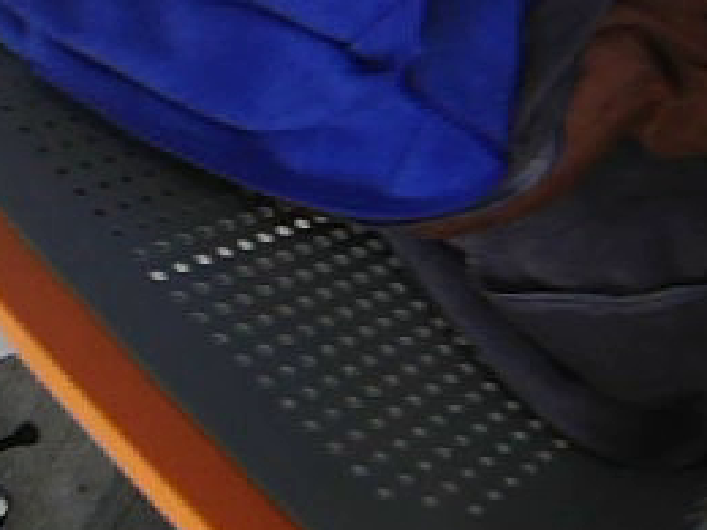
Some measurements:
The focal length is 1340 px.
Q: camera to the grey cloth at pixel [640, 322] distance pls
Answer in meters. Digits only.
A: 0.403
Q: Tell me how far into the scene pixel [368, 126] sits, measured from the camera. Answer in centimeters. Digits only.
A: 45.3
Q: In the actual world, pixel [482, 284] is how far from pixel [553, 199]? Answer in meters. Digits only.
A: 0.042
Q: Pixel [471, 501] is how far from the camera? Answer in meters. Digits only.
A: 0.408
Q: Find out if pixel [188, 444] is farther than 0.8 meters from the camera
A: No
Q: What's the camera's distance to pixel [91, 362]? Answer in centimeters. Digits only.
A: 39.6
